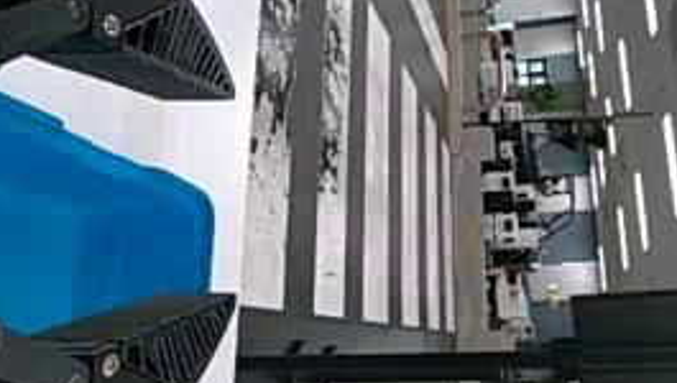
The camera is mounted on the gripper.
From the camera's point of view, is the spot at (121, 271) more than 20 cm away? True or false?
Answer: true
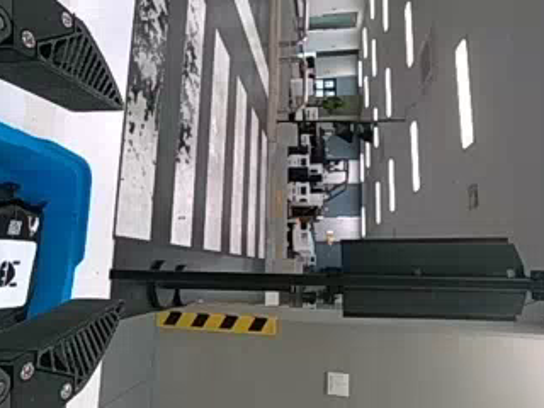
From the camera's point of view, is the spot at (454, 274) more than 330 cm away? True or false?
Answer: false
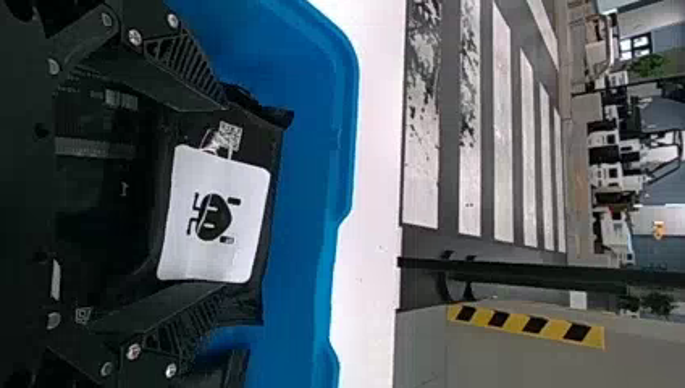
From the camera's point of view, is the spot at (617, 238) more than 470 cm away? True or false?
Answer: true
